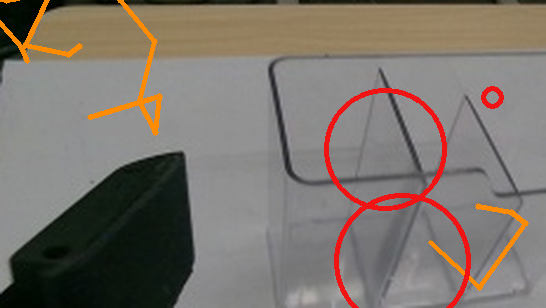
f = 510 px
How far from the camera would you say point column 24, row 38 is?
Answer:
144.0 cm from the camera.
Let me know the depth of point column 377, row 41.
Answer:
40.7 cm, roughly.
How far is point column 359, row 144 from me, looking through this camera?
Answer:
22.6 cm from the camera.
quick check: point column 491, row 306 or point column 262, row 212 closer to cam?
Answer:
point column 491, row 306
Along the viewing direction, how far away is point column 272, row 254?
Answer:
25.0 cm from the camera.
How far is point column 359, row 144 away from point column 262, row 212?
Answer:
I'd say 7.0 cm.
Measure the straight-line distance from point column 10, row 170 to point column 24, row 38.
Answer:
Estimated: 128.7 cm.
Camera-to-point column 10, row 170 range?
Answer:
28.9 cm from the camera.
